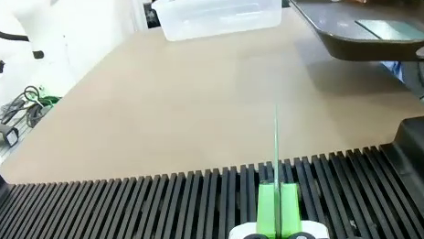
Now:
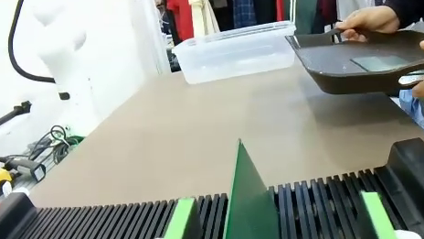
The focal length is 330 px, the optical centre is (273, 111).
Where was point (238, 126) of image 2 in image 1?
[226, 91]
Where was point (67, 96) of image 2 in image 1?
[41, 55]
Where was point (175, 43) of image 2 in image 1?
out of view
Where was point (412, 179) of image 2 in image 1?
out of view
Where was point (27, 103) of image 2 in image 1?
[1, 63]
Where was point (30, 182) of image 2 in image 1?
[3, 148]
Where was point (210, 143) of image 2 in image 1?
[196, 108]
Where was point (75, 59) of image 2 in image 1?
[50, 15]
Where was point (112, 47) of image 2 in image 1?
[89, 2]
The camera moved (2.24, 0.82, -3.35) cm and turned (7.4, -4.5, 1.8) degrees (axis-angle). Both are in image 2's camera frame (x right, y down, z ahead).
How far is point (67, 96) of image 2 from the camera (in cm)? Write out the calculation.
Match in image 1: (41, 55)
Lens distortion: too large to triangulate
Estimated depth ≈ 88.5 cm
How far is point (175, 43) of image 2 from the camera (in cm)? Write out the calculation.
Match in image 1: out of view, so can't triangulate
Estimated depth ≈ 224.8 cm
